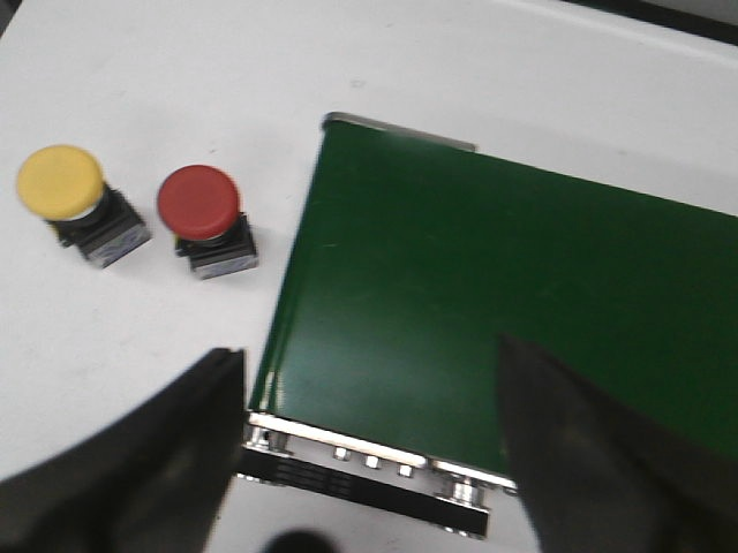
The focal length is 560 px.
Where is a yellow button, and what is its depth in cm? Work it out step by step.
Location: (60, 177)
Edges: (60, 145), (60, 219)
Size in the image = 219 - 145 = 74 px
Actual size ≈ 3.7 cm
Distance from the camera = focal length × actual size / size in the image = 560 × 3.7 / 74 = 28.0 cm
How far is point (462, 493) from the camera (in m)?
0.260
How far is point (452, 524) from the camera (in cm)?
25.4
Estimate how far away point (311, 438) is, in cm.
23.9
